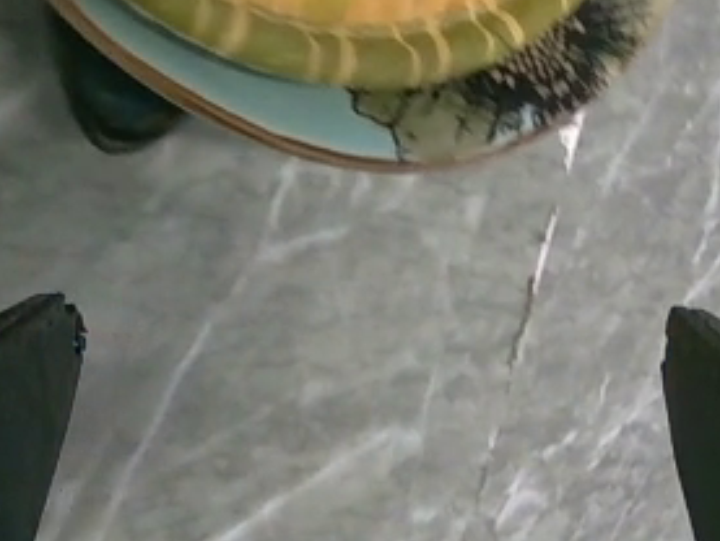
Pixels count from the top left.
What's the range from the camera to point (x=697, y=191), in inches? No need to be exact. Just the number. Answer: 15
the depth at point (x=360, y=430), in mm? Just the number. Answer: 306
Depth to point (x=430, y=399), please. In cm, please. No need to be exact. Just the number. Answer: 32
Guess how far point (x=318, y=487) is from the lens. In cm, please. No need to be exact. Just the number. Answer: 30
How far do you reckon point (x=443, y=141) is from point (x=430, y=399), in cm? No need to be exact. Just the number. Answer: 13
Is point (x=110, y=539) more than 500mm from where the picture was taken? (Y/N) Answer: N
